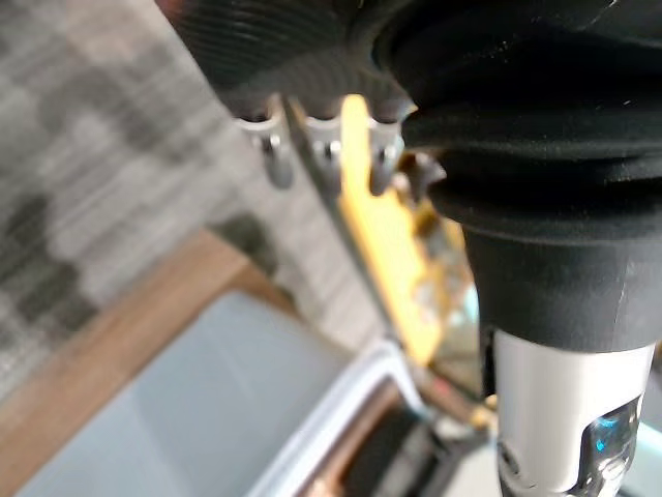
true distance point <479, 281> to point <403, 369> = 0.313 metres
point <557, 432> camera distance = 0.064 metres
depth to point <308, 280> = 0.886 metres
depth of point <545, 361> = 0.061 metres
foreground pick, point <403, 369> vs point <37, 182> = point <403, 369>
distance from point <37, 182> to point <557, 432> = 0.618 metres
